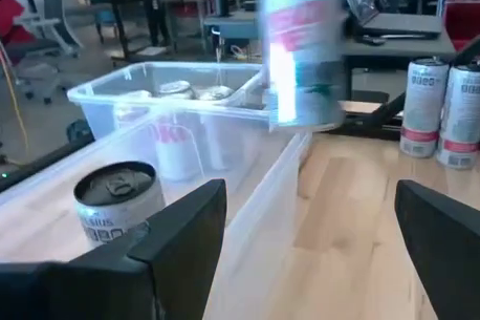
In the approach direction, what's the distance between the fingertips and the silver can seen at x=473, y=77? Roughly 36 cm ahead of the tips.
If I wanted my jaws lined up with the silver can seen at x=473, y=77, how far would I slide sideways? Best guess: 25 cm to the right.
